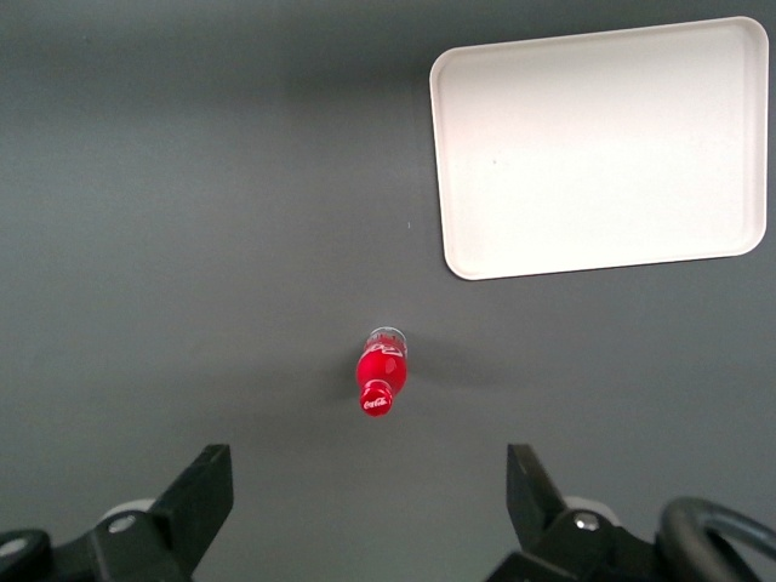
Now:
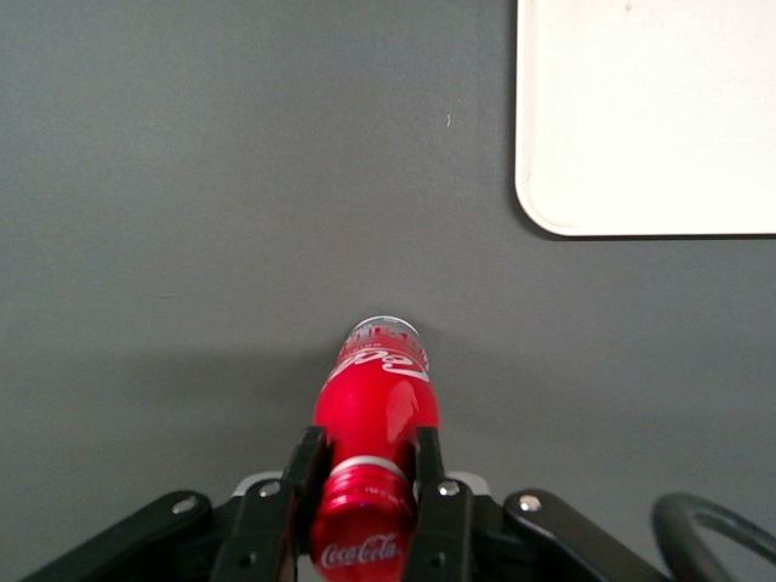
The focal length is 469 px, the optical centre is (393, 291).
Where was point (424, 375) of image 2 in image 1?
[399, 355]
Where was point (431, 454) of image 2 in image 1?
on the gripper
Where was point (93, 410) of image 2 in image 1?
[237, 388]
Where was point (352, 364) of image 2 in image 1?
[370, 351]
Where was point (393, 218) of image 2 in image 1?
[384, 277]
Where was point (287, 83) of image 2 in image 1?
[325, 213]
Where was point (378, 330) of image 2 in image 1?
[381, 335]
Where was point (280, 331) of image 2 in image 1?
[331, 339]
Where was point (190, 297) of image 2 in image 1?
[283, 325]
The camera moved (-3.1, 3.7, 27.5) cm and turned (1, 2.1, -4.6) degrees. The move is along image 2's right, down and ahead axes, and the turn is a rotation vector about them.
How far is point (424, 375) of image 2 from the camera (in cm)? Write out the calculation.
In image 1: (399, 355)
Lens distortion: small
Without the rotation = (399, 355) rotated by (-1, -2.1, 4.6) degrees = (376, 363)
Shift in x = 376 - 424 = -48 px
Pixels from centre = 376 - 393 = -17 px
Depth = (focal length * move right - pixels from centre * move ahead) / shift = (469 * (-3.1) - (-17) * 27.5) / (-48) = (-1453.9 - (-467.5)) / (-48) = -986.4 / (-48) = 20.6 cm
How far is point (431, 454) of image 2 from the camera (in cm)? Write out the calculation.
In image 1: it moves with the camera, so can't triangulate
Depth ≈ 12.9 cm
